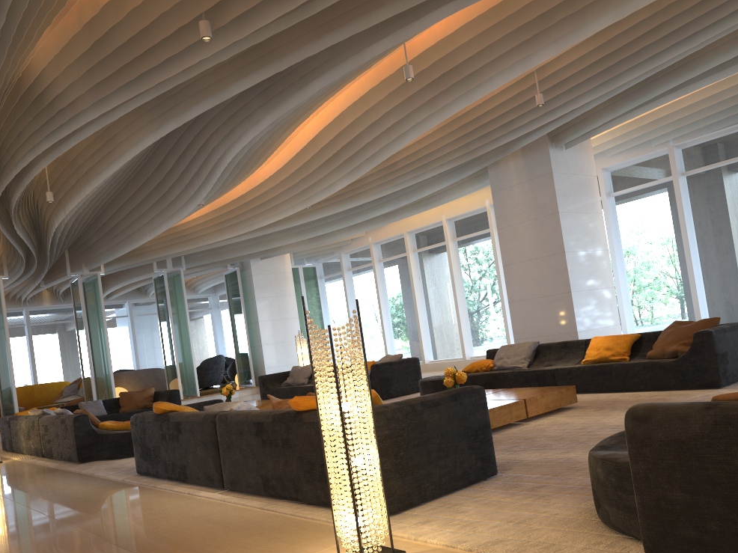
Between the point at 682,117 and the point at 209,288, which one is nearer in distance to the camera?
the point at 682,117

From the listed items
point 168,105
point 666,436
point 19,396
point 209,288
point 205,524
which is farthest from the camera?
point 209,288

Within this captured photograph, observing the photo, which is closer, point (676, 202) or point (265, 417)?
point (265, 417)

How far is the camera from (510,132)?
31.3 feet

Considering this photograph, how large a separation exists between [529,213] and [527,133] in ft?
4.61

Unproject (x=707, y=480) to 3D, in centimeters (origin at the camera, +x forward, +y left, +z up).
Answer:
(207, -109, -66)

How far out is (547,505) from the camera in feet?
10.6

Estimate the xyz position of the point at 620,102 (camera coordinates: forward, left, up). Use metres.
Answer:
(8.91, -3.37, 2.33)

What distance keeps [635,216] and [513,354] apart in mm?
5040

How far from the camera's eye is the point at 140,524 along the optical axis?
4254 mm

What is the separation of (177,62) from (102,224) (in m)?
7.93

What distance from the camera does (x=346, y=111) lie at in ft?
29.3

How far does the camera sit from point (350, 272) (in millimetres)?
18727

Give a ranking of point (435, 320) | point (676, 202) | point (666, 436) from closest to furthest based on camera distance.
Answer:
point (666, 436), point (676, 202), point (435, 320)

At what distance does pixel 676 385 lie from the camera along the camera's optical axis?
21.3 feet

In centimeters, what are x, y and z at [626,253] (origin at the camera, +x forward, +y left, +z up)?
(1222, -478, 43)

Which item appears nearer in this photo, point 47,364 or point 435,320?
point 435,320

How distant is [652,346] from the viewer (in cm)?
739

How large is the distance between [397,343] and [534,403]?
1136cm

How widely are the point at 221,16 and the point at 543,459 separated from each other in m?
4.14

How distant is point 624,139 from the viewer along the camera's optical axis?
11.6 metres

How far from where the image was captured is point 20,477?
7566 millimetres

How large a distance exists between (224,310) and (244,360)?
7260 millimetres
